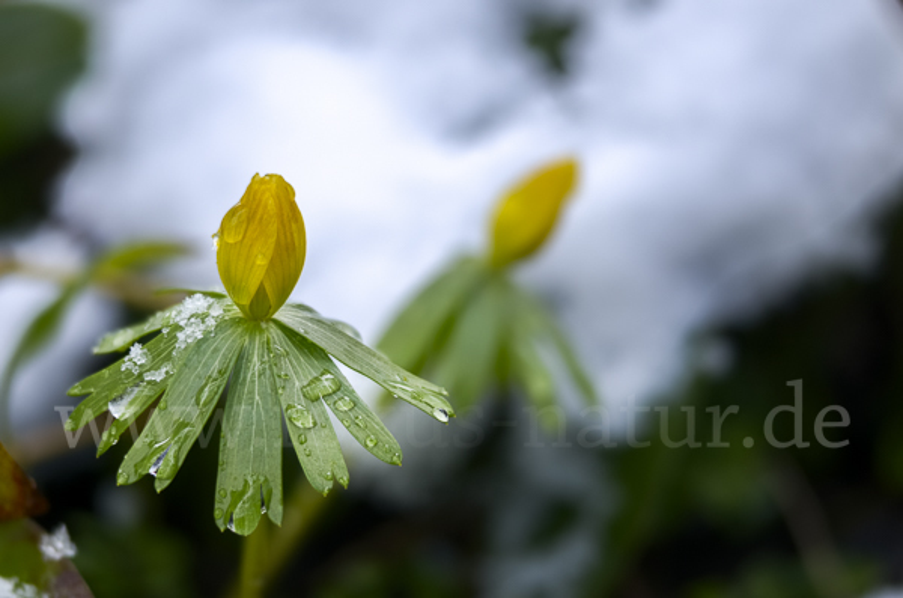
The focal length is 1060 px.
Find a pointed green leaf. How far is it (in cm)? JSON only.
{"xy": [250, 442], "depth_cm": 10.6}
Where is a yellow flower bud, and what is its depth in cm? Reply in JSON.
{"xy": [262, 247], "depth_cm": 11.2}
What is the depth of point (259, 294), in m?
0.113
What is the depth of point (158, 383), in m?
0.109
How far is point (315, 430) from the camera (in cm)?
10.6
